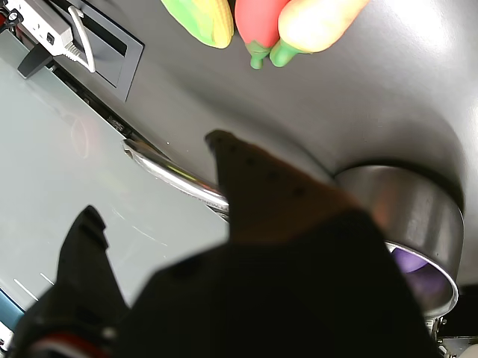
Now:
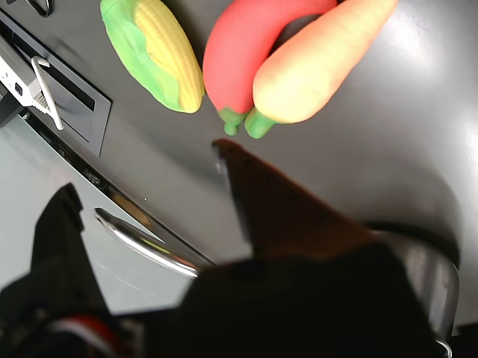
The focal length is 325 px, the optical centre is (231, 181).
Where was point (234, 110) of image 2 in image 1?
[261, 43]
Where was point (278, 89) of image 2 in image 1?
[301, 21]
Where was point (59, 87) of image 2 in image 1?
[91, 36]
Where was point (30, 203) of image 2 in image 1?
[54, 148]
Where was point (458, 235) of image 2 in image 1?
[463, 178]
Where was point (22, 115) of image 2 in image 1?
[48, 67]
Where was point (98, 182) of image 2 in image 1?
[121, 128]
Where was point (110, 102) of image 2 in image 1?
[143, 46]
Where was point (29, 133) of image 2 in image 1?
[55, 85]
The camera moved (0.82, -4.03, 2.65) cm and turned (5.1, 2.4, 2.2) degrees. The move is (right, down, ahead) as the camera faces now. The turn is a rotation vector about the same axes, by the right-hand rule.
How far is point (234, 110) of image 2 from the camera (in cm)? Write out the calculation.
Match in image 1: (261, 43)
Lens distortion: too large to triangulate
Estimated depth ≈ 22.7 cm
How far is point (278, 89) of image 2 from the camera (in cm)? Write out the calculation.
Match in image 1: (301, 21)
Lens distortion: too large to triangulate
Estimated depth ≈ 17.7 cm
